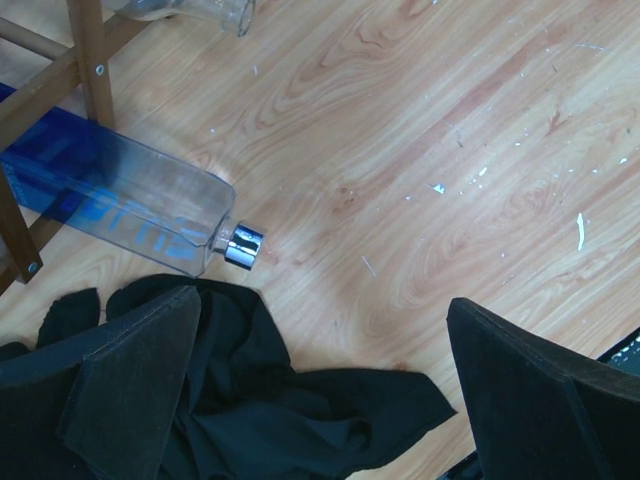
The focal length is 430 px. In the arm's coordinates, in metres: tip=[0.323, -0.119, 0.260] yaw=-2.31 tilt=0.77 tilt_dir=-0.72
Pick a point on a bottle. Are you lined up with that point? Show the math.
Bottle: at (96, 180)
Where the gripper would land if lowered vertically: (330, 236)
Error right in the picture ~ -0.160 m
Error up in the picture ~ 0.044 m
Picture right, in the arm's axes = (cos(yaw), sin(yaw)) = (cos(-2.31), sin(-2.31)) = (-0.674, -0.739)
Picture up, in the arm's axes = (-sin(yaw), cos(yaw)) = (0.739, -0.674)
Move = error right * picture right + error up * picture up = -0.160 * (-0.674, -0.739) + 0.044 * (0.739, -0.674) = (0.140, 0.089) m
Goal = tip + move = (0.323, -0.119) + (0.140, 0.089) = (0.463, -0.030) m
Length of the move = sqrt(0.140**2 + 0.089**2) = 0.166 m
Lined up (within 0.02 m)? 0.166 >= 0.02, so no
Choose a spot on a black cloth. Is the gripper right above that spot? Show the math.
Black cloth: at (273, 422)
Where the gripper would land if lowered vertically: (330, 236)
Error right in the picture ~ -0.043 m
Error up in the picture ~ -0.145 m
Picture right, in the arm's axes = (cos(yaw), sin(yaw)) = (cos(-2.31), sin(-2.31)) = (-0.674, -0.739)
Picture up, in the arm's axes = (-sin(yaw), cos(yaw)) = (0.739, -0.674)
Move = error right * picture right + error up * picture up = -0.043 * (-0.674, -0.739) + (-0.145) * (0.739, -0.674) = (-0.078, 0.130) m
Goal = tip + move = (0.323, -0.119) + (-0.078, 0.130) = (0.245, 0.011) m
Length of the move = sqrt((-0.078)**2 + 0.130**2) = 0.152 m
Lined up (within 0.02 m)? 0.152 >= 0.02, so no
